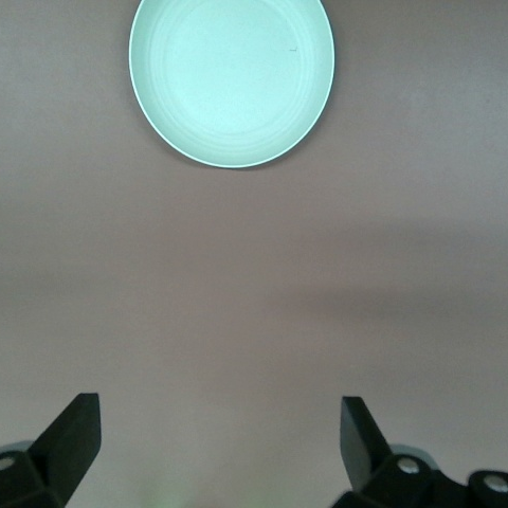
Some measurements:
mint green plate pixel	[231, 74]
